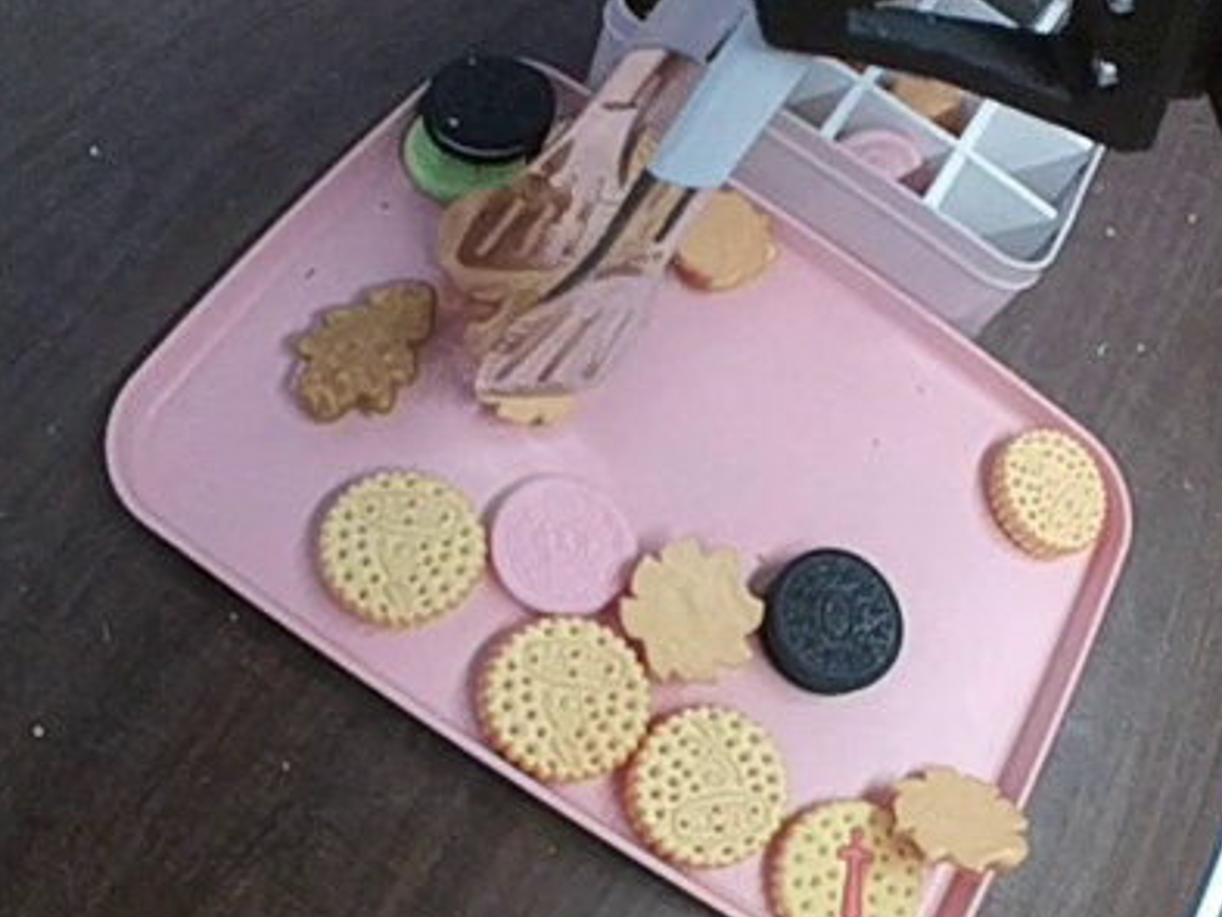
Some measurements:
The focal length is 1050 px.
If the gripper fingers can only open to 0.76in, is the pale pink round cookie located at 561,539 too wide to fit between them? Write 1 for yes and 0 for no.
1
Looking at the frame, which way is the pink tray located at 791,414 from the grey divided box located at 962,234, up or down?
down
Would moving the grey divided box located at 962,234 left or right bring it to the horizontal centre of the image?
left
